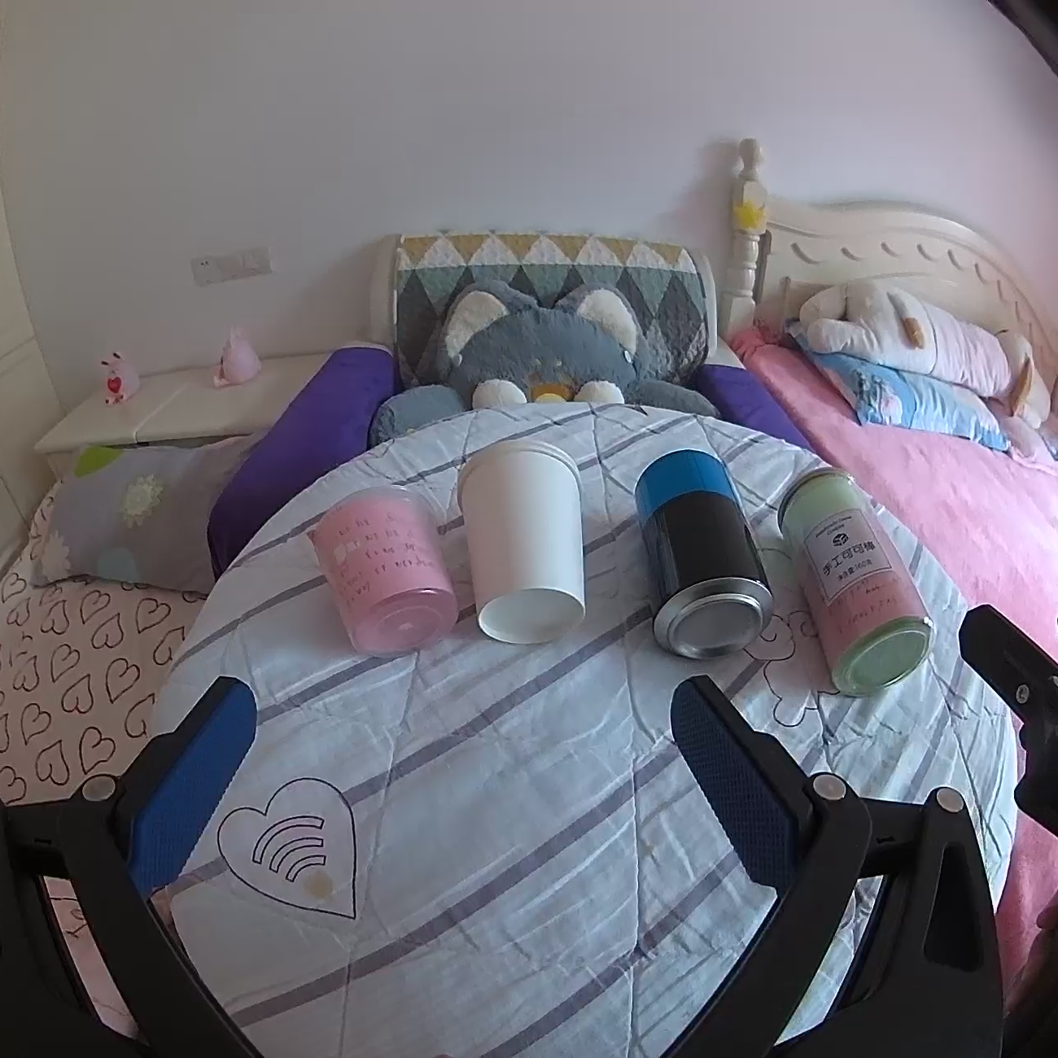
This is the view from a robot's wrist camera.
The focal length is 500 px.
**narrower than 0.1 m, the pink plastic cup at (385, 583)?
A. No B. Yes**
B.

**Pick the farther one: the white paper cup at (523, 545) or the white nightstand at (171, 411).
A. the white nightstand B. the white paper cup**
A.

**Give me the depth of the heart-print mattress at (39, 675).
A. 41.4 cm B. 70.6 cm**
B.

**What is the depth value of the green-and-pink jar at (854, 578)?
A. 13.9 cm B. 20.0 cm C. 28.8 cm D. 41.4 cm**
B.

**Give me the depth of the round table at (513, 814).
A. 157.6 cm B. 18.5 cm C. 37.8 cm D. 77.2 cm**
B.

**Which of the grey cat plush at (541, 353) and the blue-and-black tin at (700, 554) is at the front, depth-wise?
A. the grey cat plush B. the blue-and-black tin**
B.

